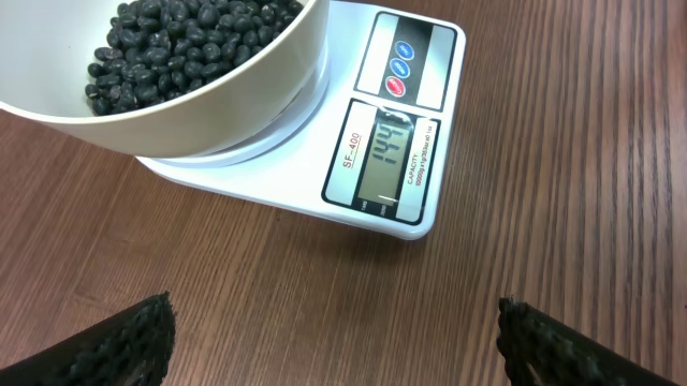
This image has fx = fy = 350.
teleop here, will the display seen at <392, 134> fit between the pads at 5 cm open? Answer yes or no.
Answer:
yes
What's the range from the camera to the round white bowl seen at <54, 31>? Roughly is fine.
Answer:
19 cm
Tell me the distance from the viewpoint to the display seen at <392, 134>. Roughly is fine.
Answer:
20 cm
